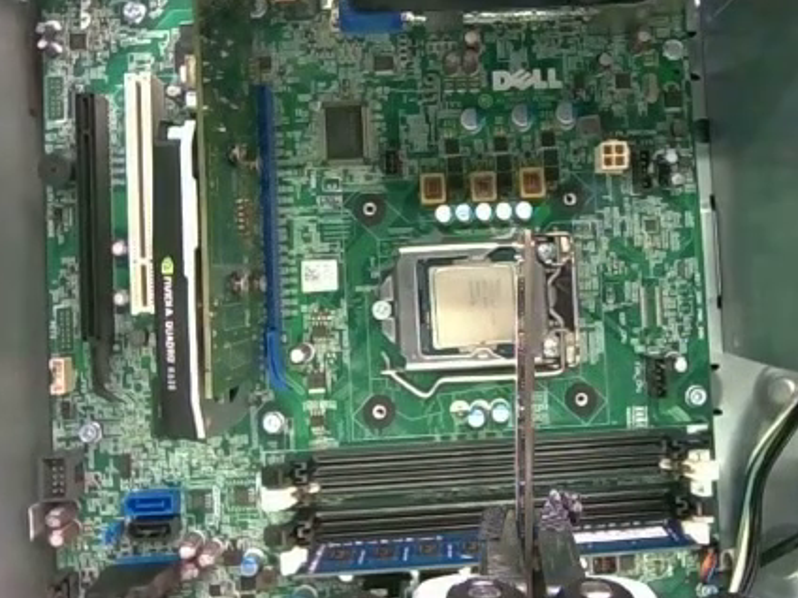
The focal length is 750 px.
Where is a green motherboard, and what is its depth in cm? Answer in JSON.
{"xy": [296, 200], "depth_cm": 27.9}
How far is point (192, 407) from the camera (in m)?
0.20
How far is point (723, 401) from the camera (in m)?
0.29
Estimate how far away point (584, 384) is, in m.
0.28
